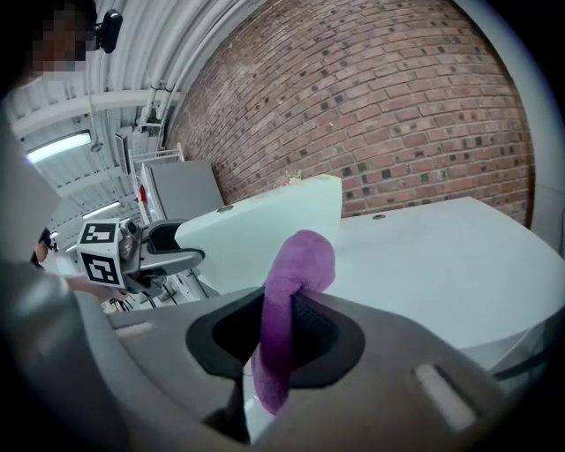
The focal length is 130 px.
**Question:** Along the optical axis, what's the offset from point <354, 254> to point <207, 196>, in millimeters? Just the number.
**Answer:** 672

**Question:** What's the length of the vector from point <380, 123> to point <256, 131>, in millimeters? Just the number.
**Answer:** 724

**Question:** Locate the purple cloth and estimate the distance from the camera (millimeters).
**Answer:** <278, 311>, 84 mm

